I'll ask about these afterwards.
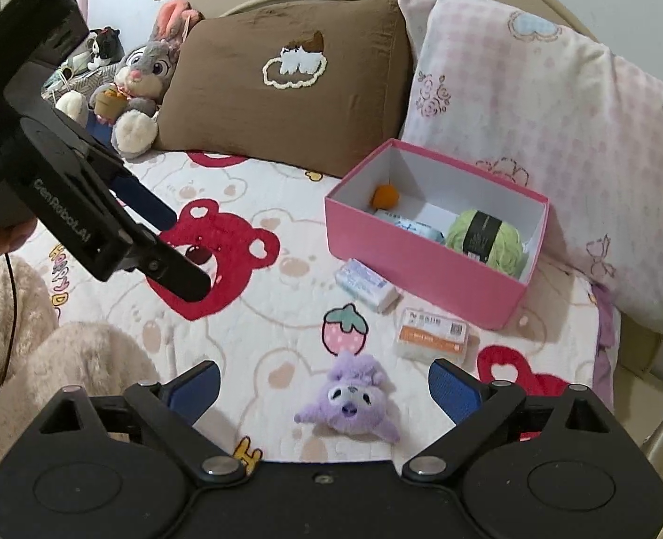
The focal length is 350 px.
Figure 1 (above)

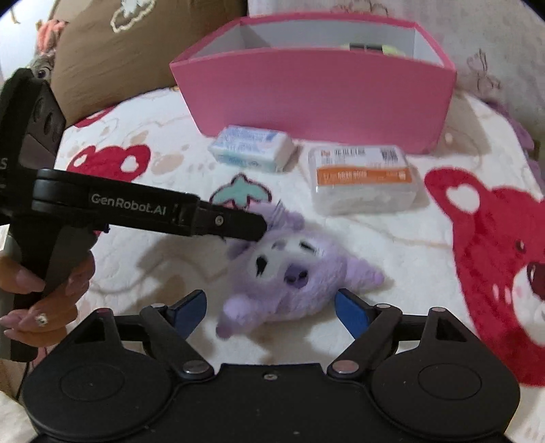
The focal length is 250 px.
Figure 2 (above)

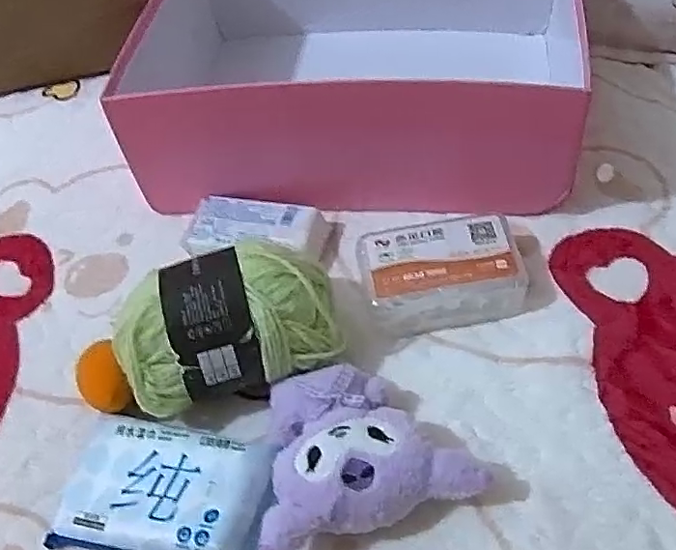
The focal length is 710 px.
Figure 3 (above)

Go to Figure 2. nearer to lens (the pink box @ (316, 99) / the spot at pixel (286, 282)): The spot at pixel (286, 282)
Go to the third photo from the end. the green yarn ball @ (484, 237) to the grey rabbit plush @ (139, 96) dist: 90 cm
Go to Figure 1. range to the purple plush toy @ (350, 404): 35 cm
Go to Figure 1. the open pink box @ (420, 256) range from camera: 43 cm
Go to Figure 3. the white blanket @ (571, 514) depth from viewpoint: 32 cm
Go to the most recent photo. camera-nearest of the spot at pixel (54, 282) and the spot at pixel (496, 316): The spot at pixel (496, 316)
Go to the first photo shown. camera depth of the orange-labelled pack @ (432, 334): 41 cm
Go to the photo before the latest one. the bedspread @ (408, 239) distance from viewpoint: 18 cm
